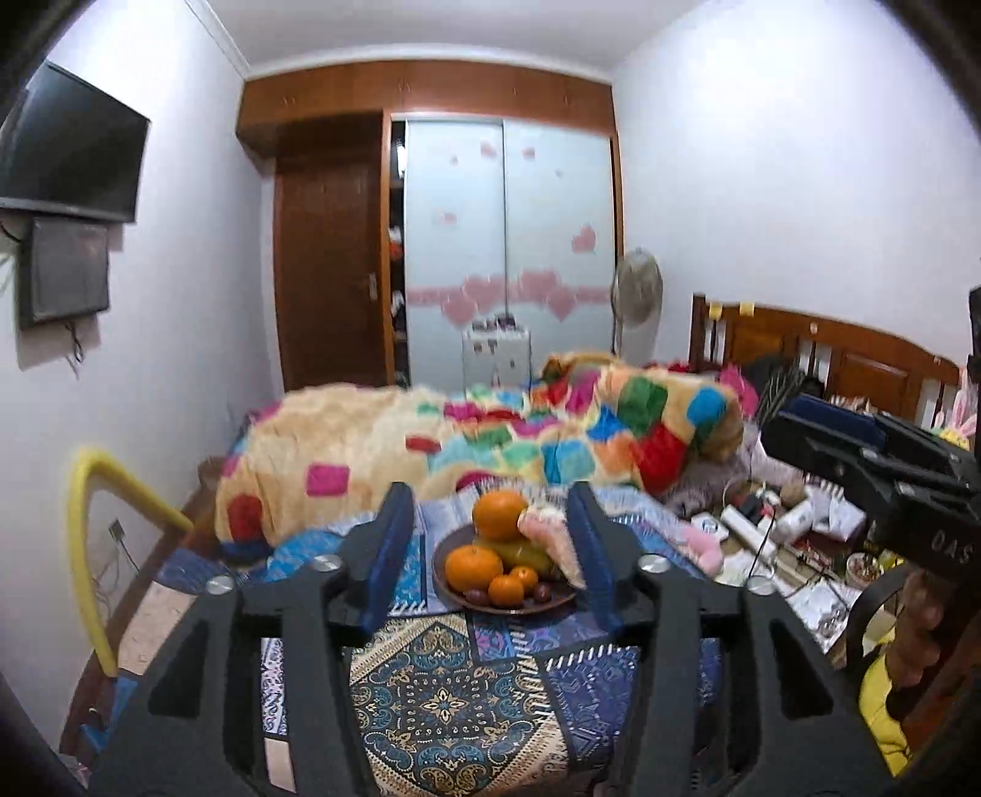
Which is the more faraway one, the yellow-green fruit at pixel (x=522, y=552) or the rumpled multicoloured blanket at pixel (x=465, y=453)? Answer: The rumpled multicoloured blanket, I'd say.
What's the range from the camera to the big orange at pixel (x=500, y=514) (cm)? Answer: 40.4 cm.
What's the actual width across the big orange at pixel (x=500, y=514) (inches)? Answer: 2.1 in
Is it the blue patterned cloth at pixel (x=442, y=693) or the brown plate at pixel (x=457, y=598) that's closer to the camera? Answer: The blue patterned cloth sits closer.
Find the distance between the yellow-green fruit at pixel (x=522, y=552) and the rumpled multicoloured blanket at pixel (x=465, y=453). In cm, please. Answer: Estimated: 38.3 cm.
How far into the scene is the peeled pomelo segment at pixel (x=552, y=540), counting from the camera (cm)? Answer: 37.9 cm, roughly.
